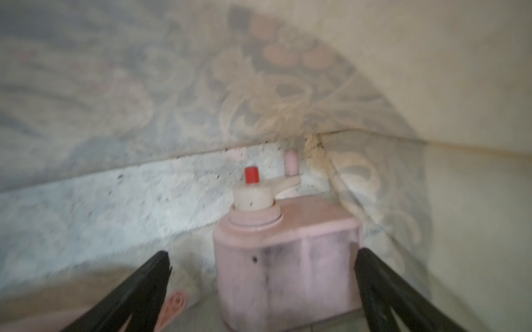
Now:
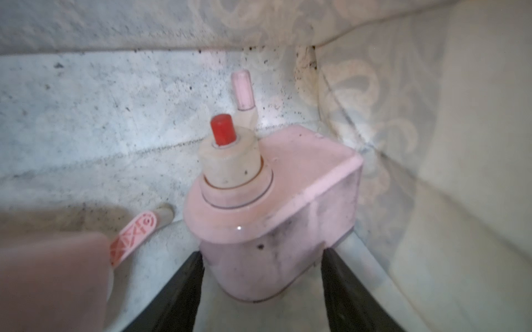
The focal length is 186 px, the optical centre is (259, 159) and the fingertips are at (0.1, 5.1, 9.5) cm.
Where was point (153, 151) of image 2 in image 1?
[185, 233]
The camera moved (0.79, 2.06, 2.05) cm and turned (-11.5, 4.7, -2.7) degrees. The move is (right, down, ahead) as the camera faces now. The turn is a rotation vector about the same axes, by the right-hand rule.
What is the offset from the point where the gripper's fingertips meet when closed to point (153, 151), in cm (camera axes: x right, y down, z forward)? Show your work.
Same point in image 1: (185, 233)
Lens distortion: small, but non-square pixels can throw off triangulation
Depth ≈ 12.8 cm
Right of the camera = (x - centre x) × depth / focal length = (153 - 259) × 12.8 / 186 = -7.3 cm
Down from the camera = (y - centre y) × depth / focal length = (151 - 159) × 12.8 / 186 = -0.6 cm
Offset = (right, down, depth) - fingertips = (-7.3, -0.6, 12.8) - (0.1, 5.1, 9.5) = (-7.4, -5.7, 3.3) cm
Would the fingertips close on that exact spot? no
